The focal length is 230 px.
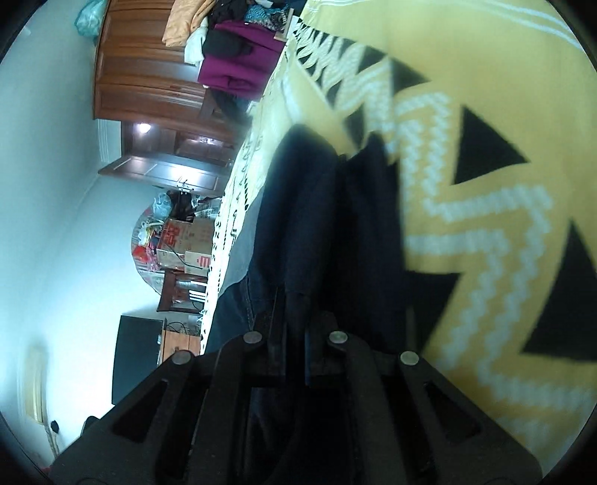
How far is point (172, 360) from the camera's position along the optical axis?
6.2 cm

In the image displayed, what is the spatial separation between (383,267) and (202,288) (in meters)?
1.94

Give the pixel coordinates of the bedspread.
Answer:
(485, 224)

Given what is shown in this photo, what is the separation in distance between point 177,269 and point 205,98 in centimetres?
152.4

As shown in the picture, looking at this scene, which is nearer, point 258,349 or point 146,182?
point 258,349

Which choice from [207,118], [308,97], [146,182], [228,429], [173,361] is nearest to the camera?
[228,429]

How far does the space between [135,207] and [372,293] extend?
9.174ft

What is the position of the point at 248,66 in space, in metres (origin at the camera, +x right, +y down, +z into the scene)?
(-0.273, -0.983, 1.012)

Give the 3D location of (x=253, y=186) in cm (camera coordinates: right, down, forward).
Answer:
(-9.1, -11.1, 47.1)

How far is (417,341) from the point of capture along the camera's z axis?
0.09 metres

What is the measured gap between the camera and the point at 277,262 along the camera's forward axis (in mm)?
147

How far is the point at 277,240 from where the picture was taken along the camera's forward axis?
0.15 meters

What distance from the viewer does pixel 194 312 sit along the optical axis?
1783mm

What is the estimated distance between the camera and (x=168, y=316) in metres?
1.71

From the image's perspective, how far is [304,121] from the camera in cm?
25.2

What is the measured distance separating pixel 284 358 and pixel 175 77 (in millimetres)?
2195

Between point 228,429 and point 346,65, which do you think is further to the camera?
point 346,65

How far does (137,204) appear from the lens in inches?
85.18

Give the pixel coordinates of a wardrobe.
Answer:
(142, 75)
